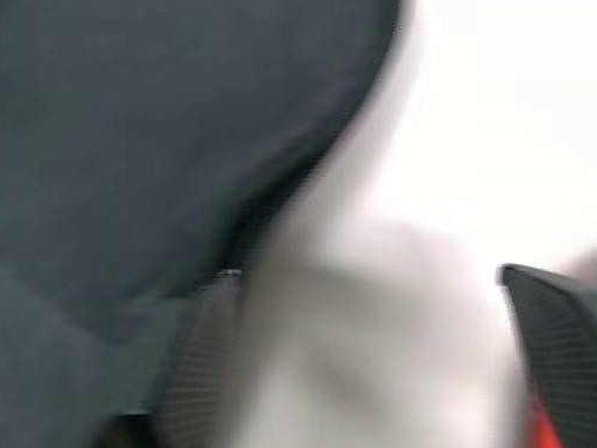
* **front-most of the surface at x=213, y=321, the surface at x=437, y=310:** the surface at x=213, y=321
* **front-most of the surface at x=347, y=255, the surface at x=171, y=440:** the surface at x=171, y=440
* **the surface at x=27, y=284 distance from lens:** 15.1 centimeters
